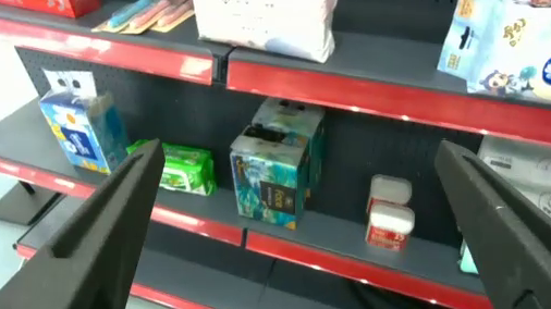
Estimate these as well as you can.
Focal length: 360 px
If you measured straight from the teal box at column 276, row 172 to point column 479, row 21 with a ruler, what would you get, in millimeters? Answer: 378 mm
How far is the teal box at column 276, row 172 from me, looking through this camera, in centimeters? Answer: 65.0 cm
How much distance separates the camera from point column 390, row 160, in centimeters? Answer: 77.9 cm
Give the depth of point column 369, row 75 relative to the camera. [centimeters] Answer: 45.9 cm
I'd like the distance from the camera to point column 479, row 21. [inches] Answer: 16.5 in
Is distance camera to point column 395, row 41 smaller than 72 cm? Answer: yes
